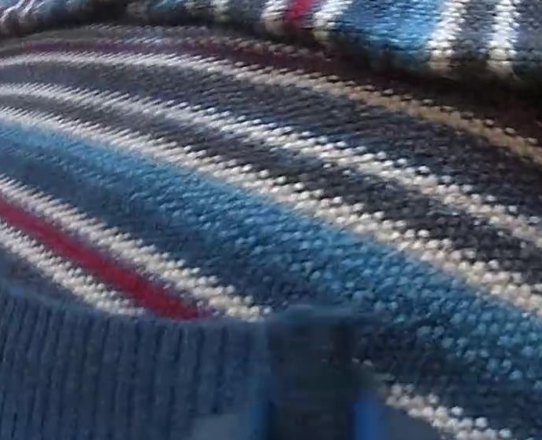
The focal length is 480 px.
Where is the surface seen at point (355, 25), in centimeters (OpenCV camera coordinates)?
(2.9, -7.0, 15.9)

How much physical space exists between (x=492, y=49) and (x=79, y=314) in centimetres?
16.2

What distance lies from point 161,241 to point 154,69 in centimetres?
8.7

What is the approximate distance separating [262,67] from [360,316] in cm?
10.5

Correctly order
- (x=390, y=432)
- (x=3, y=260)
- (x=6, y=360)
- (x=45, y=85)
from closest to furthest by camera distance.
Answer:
(x=390, y=432) → (x=6, y=360) → (x=3, y=260) → (x=45, y=85)

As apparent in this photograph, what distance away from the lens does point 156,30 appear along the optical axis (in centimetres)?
22.0

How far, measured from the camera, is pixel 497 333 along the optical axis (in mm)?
113

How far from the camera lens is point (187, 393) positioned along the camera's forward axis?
0.130 metres

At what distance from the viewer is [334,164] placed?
152 mm

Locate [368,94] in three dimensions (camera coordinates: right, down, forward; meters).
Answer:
(0.033, -0.043, 0.158)

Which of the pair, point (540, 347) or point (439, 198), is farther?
point (439, 198)

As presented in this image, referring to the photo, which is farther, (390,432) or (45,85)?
(45,85)

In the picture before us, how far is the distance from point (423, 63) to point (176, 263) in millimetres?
104

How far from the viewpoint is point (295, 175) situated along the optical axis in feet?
0.509

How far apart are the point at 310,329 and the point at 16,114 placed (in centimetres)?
21.4

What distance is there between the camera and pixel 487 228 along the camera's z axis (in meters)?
0.124

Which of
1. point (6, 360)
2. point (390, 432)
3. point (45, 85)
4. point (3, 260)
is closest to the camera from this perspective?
point (390, 432)

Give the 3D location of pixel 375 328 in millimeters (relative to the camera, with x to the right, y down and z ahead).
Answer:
(28, 29, 126)

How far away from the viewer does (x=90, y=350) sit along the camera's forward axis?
0.149 metres

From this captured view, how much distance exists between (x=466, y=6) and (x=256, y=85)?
0.275 ft

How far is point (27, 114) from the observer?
0.235 m

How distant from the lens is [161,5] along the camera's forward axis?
0.712 ft

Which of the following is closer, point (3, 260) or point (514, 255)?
point (514, 255)
